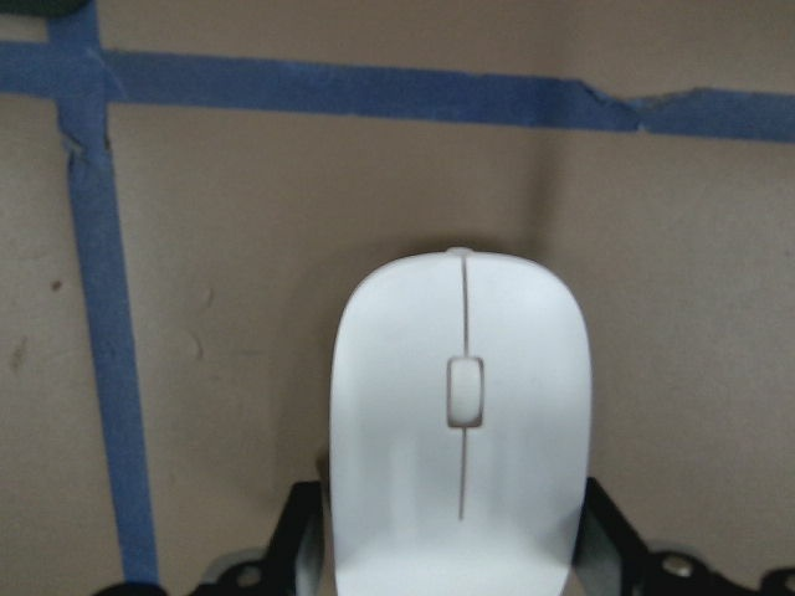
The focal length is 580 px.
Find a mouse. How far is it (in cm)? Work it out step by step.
Pixel: (462, 365)
Opposite edges: (331, 422), (589, 422)
Apparent span = 589 - 331 = 258 px
Physical span ~ 5.6 cm
Depth = focal length * physical span / apparent span = 580 * 5.6 / 258 = 12.6 cm
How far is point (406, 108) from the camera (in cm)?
12.0
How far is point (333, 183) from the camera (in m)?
0.125
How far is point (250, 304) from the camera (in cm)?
13.5
